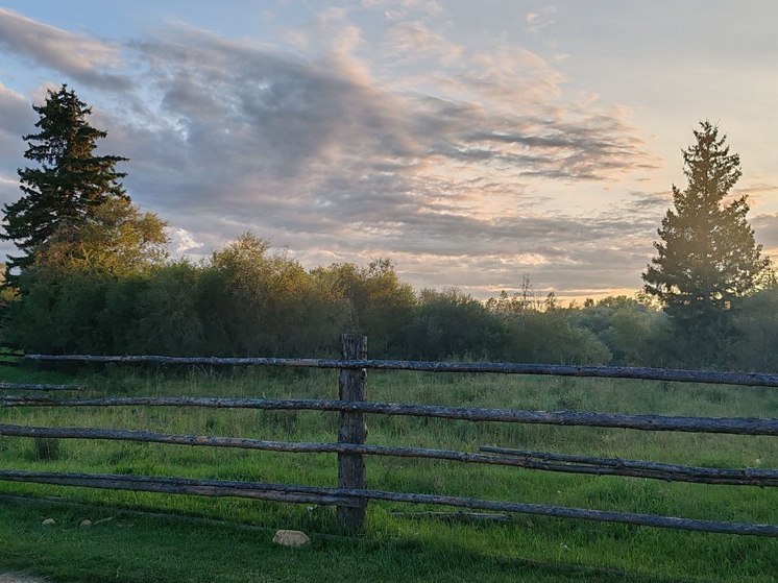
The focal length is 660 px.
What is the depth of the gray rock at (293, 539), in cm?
551.2
